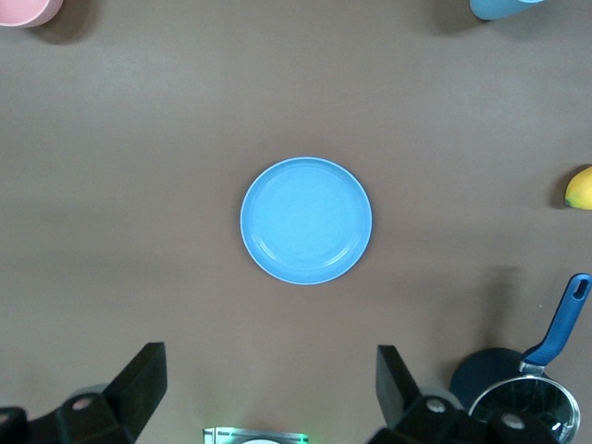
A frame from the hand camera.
Width-wise, the blue plate comes in at 7.9in.
The camera depth at the blue plate is 22.1in.
